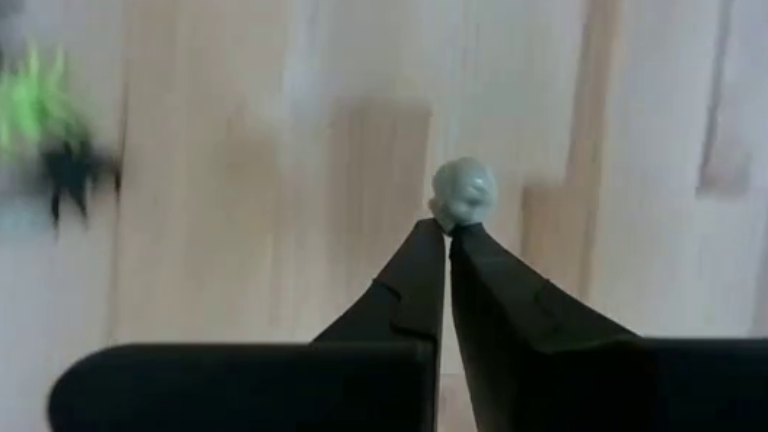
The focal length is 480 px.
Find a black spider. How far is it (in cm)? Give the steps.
Location: (77, 168)
Edge pixels: (50, 186), (120, 172)
Size in pixels = sqrt((120 - 50)^2 + (186 - 172)^2) = 71 px
Actual size: about 1.9 cm
Depth = focal length * actual size / size in pixels = 480 * 1.9 / 71 = 12.8 cm
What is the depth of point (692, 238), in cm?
15.1
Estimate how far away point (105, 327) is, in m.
0.140
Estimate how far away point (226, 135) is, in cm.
13.7
